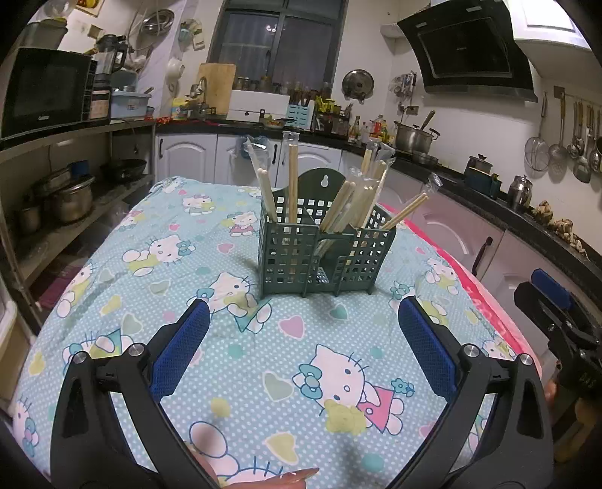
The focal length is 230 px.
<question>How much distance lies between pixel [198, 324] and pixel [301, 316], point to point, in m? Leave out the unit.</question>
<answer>0.198</answer>
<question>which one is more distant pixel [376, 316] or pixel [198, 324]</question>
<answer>pixel [376, 316]</answer>
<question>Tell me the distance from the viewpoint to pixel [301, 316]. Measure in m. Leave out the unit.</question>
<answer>0.278</answer>
